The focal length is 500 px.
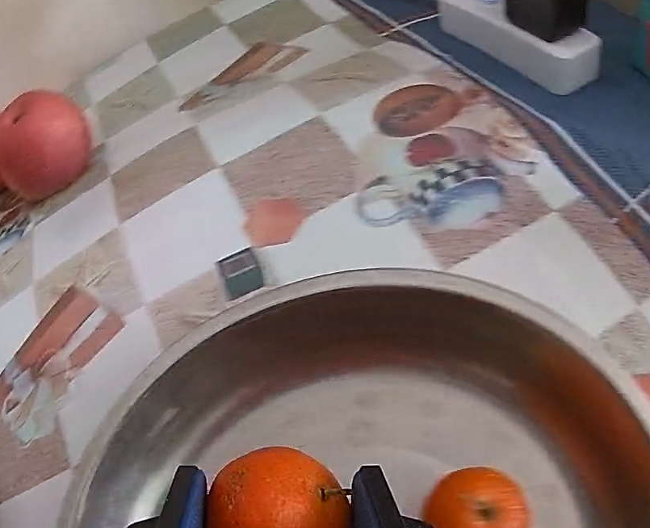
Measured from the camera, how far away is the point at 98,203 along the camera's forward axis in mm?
290

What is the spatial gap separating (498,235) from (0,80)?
1.470 feet

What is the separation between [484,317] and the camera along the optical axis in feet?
0.565

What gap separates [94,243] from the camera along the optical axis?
267 millimetres

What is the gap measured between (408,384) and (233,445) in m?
0.075

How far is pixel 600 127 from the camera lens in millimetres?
241

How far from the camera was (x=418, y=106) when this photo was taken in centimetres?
26.6

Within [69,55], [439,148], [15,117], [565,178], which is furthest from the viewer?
[69,55]

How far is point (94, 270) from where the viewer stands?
256 mm

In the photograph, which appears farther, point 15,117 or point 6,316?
point 15,117

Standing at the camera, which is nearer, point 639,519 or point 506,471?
point 639,519

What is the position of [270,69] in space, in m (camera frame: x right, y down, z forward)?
(-0.037, -0.145, 0.344)

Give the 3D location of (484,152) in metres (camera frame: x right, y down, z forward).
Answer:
(0.082, -0.059, 0.243)

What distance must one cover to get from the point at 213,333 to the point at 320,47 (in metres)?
0.253

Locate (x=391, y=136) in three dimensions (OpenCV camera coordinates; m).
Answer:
(0.036, -0.069, 0.259)

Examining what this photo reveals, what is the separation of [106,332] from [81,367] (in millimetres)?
23

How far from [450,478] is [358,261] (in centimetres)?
11.0

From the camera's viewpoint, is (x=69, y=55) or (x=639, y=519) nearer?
(x=639, y=519)

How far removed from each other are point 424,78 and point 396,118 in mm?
39

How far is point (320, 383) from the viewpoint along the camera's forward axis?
7.67 inches

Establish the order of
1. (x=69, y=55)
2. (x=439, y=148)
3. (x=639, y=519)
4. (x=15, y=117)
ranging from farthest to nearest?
1. (x=69, y=55)
2. (x=15, y=117)
3. (x=439, y=148)
4. (x=639, y=519)

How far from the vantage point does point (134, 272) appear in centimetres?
24.9

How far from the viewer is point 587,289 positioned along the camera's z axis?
0.195 metres
